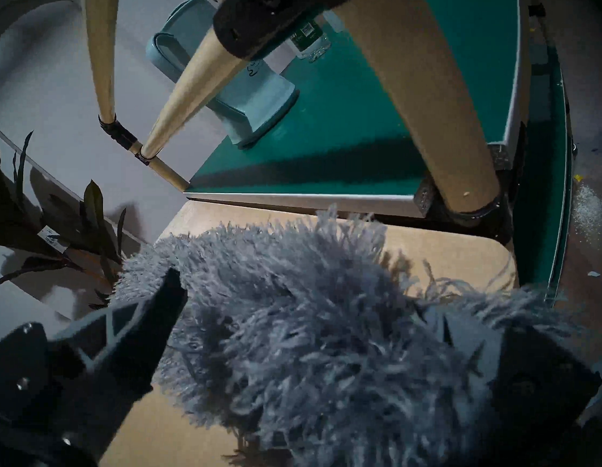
From where the picture was taken, the spot at (134, 56) is about 121.2 centimetres away.
The spot at (161, 69) is at a depth of 28.2 centimetres.
As for the spot at (350, 165) and the spot at (406, 89), the farther away is the spot at (350, 165).
From the lens, the spot at (130, 136) is about 47.9 centimetres away.
From the camera's viewpoint, the closer of the spot at (160, 3) and the spot at (221, 218) is the spot at (221, 218).
